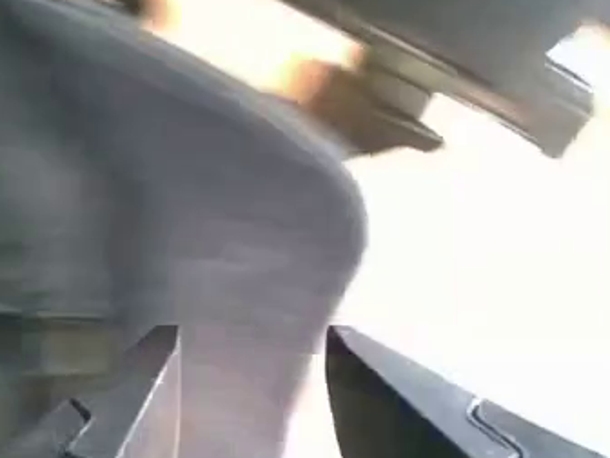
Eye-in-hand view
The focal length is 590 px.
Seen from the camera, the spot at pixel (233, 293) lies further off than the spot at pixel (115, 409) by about 101 millimeters.
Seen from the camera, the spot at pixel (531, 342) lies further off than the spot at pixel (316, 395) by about 118 millimeters.
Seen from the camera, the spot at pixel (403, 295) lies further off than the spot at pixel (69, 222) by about 103 millimeters.
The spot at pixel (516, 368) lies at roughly 290 millimeters from the camera.
